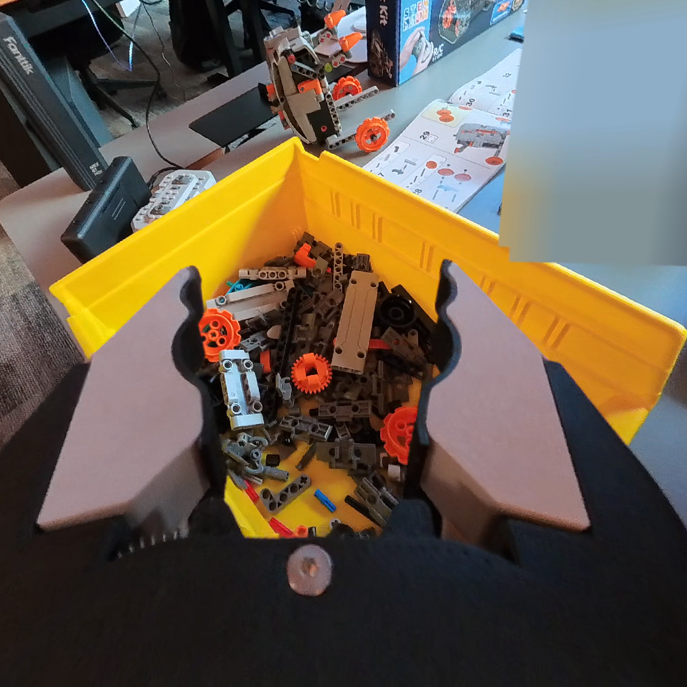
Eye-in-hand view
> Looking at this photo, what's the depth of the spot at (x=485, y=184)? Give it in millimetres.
approx. 400 millimetres
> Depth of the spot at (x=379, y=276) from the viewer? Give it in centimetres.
approx. 32.9 centimetres
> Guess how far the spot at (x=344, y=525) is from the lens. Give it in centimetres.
approx. 24.5 centimetres
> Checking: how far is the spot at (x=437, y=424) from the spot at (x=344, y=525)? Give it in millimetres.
approx. 192 millimetres
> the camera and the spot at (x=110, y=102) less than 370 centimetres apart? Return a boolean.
true
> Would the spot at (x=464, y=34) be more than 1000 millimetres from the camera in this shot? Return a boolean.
false
